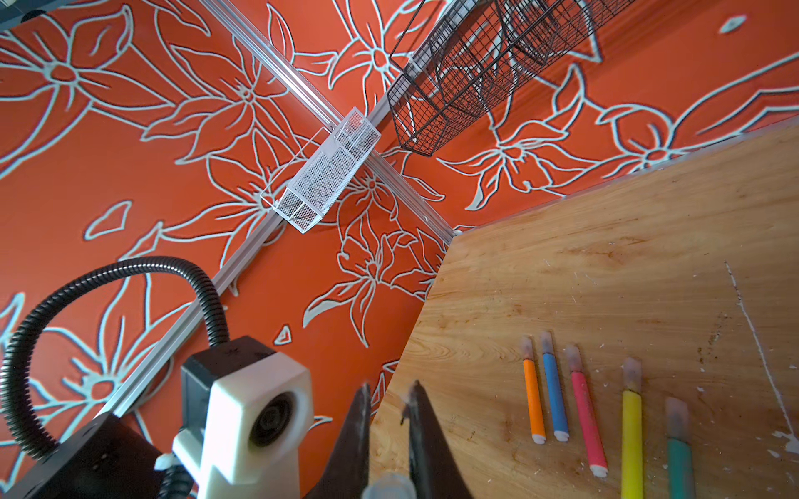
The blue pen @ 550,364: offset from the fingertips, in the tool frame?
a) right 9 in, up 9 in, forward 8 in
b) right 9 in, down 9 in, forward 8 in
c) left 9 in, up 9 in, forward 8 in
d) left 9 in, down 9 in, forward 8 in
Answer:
b
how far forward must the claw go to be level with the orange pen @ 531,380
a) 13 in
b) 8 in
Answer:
b
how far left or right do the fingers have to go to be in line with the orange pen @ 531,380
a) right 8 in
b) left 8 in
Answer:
a
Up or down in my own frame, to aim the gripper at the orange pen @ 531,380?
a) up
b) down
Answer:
b
